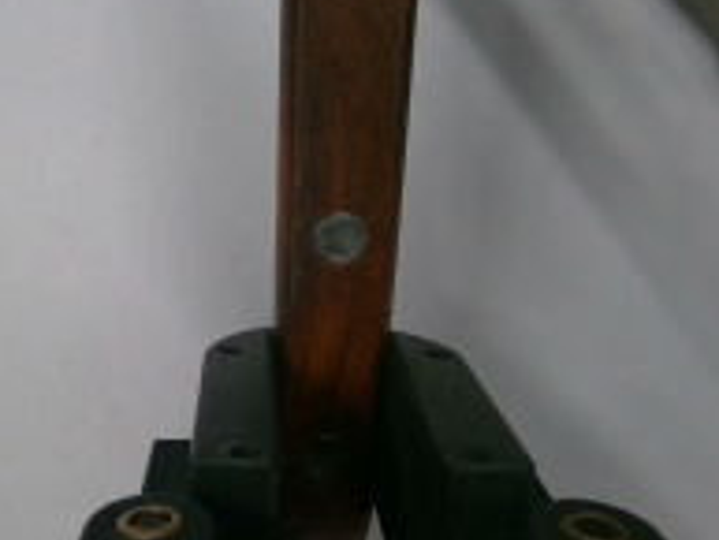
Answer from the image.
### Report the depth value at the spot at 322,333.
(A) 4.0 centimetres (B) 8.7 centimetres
(B)

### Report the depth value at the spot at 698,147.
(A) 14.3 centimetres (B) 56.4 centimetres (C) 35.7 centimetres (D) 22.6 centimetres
(A)

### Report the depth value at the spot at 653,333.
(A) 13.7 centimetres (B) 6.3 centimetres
(A)

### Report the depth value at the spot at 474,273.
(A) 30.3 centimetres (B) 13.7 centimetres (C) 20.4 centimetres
(B)

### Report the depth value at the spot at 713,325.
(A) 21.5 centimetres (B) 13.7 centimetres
(B)

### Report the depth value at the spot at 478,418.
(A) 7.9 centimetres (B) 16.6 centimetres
(A)

